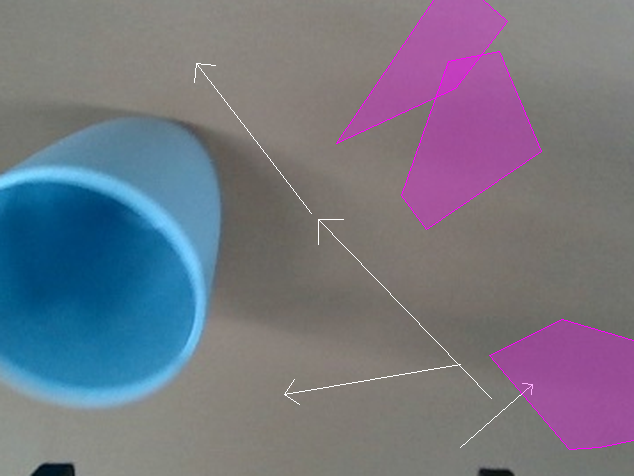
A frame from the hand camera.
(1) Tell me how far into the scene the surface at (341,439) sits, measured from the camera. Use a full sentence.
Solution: The photo places the surface at (341,439) at a depth of 34.9 centimetres.
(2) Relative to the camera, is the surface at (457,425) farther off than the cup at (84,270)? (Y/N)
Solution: Y
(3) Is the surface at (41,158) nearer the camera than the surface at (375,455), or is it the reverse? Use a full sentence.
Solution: The nearer to the camera, of the surface at (41,158) and the surface at (375,455), is the surface at (41,158).
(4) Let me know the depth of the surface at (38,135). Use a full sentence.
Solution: The surface at (38,135) lies at roughly 28.6 centimetres from the camera.
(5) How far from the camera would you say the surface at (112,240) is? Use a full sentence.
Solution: The distance between the camera and the surface at (112,240) comes out to 29.4 centimetres.
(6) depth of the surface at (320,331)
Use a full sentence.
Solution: In this image, the depth of the surface at (320,331) is roughly 32.3 centimetres.
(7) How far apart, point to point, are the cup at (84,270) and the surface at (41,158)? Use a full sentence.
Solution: The distance of the cup at (84,270) from the surface at (41,158) is about 7.3 centimetres.
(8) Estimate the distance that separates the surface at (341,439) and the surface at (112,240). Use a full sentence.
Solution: Going straight from the surface at (341,439) to the surface at (112,240) covers 15.2 centimetres.
